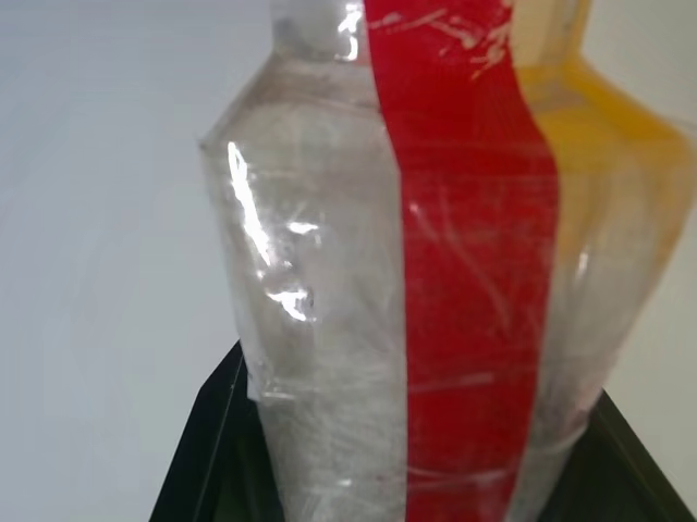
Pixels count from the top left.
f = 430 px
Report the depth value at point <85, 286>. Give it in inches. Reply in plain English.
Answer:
Its depth is about 11.1 inches.
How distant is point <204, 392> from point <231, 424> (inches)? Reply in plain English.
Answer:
It comes to 0.4 inches.
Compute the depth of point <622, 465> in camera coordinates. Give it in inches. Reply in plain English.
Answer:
Maybe 2.5 inches.
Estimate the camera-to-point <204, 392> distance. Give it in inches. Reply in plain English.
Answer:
It's 2.8 inches away.
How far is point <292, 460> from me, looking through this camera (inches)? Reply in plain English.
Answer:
Approximately 2.8 inches.
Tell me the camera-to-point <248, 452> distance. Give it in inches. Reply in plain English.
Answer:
Estimated at 2.6 inches.
